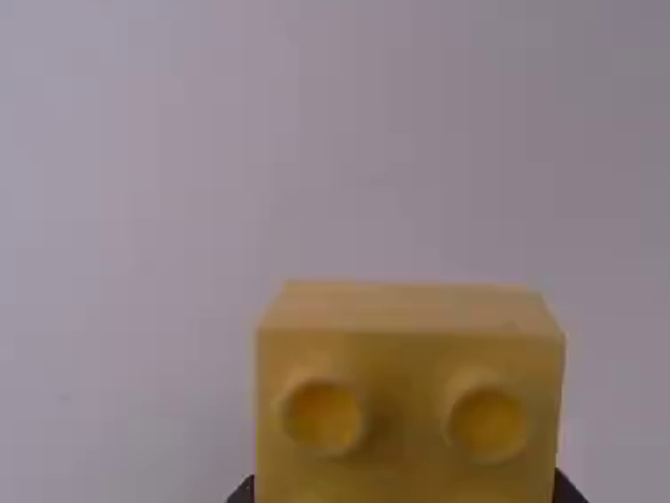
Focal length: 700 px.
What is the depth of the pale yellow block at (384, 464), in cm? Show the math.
Physical size ≈ 3.1 cm
Opposite edges: (258, 461), (553, 469)
Apparent size = sqrt((553 - 258)^2 + (469 - 461)^2) = 295 px
Depth = focal length * physical size / apparent size = 700 * 3.1 / 295 = 7.4 cm
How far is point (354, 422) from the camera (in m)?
0.071
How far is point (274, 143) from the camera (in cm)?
25.4
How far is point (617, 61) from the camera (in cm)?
26.1
